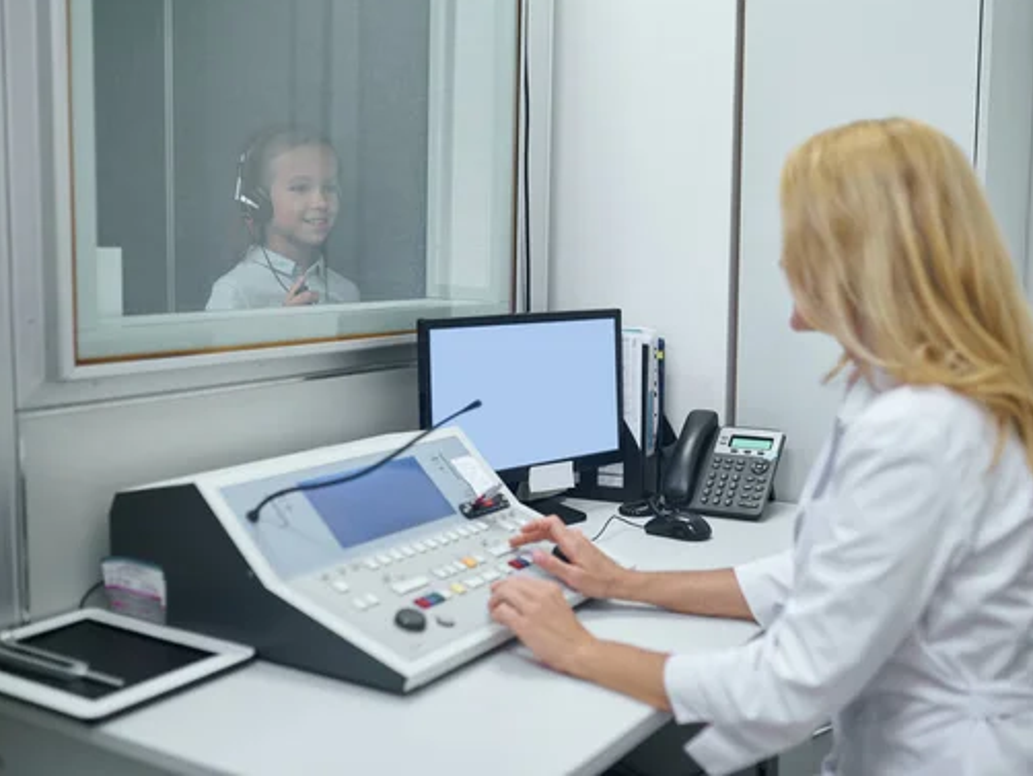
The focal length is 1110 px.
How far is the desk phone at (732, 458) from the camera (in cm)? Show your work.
Edges: (671, 453), (773, 483)
Physical span parallel to the image plane ~ 20.2 cm
Span in pixels = sqrt((773 - 671)**2 + (483 - 453)**2) = 106 px
Depth = focal length * physical span / span in pixels = 1110 * 20.2 / 106 = 211.5 cm
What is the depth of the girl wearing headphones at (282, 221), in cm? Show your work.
Edges: (282, 131), (282, 307)
Physical span parallel to the image plane ~ 29.5 cm
Span in pixels = 307 - 131 = 176 px
Depth = focal length * physical span / span in pixels = 1110 * 29.5 / 176 = 186.1 cm
